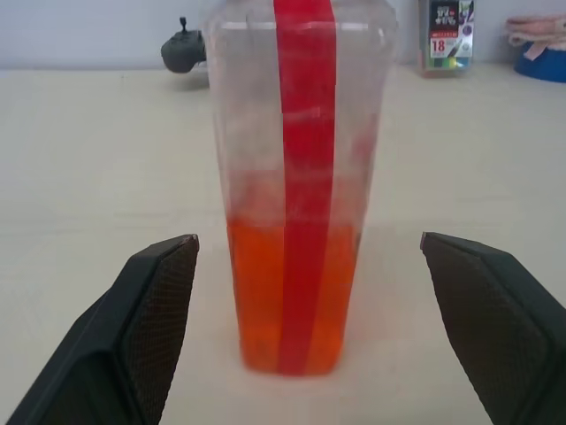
How much greater is the camera distance to the drink at (292, 296) than to the surface at (442, 288)? Answer in a sentence.
Along the viewing axis, the drink at (292, 296) lies beyond the surface at (442, 288) by 2.8 centimeters.
How much greater is the camera distance to the surface at (279, 379) than to the surface at (286, 32)? Answer in a sentence.
Along the viewing axis, the surface at (279, 379) lies beyond the surface at (286, 32) by 5.6 centimeters.
How much greater is the camera distance to the surface at (282, 411) than to the surface at (267, 24)? Answer in a sentence.
Along the viewing axis, the surface at (282, 411) lies beyond the surface at (267, 24) by 4.6 centimeters.
